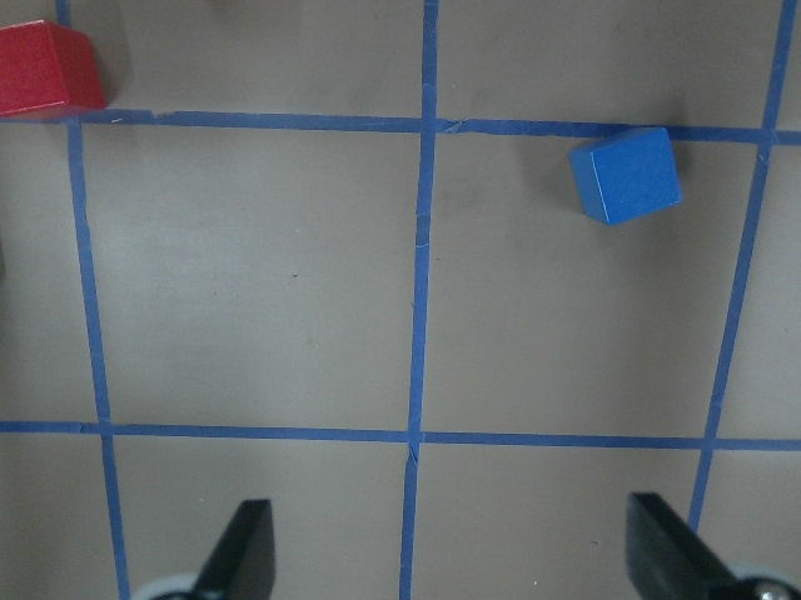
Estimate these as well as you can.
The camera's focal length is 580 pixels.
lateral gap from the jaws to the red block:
0.23 metres left
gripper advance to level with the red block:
0.21 metres
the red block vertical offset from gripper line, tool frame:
0.17 metres up
